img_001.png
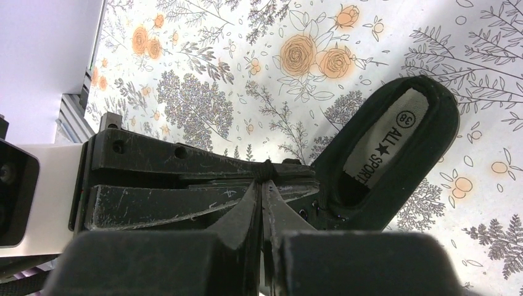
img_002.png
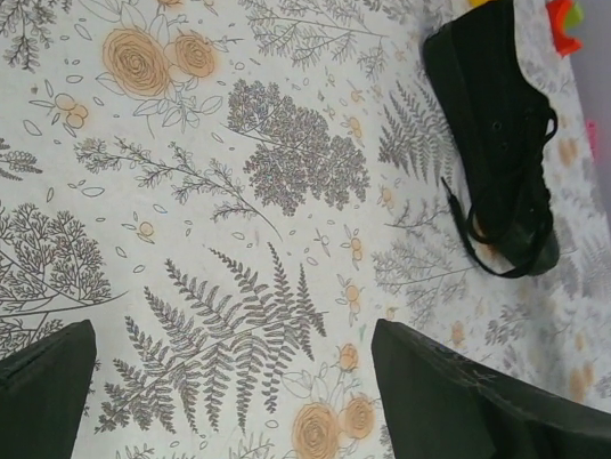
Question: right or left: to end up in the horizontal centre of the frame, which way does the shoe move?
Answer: left

